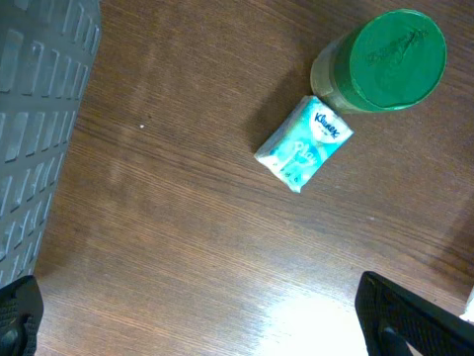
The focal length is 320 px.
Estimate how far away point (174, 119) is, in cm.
30.8
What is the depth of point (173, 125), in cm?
30.9
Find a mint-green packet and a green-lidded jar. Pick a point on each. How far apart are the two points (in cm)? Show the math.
Mint-green packet: pixel (313, 133), depth ≈ 27.6 cm
Green-lidded jar: pixel (376, 72), depth ≈ 21.8 cm
Offset in the image plane ≈ 4.1 cm
Depth offset = 27.6 − 21.8 = 5.8 cm
Straight-line distance = √(offset in the image plane² + depth offset²) = √(4.1² + 5.8²) = 7.1 cm
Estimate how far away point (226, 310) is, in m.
0.342
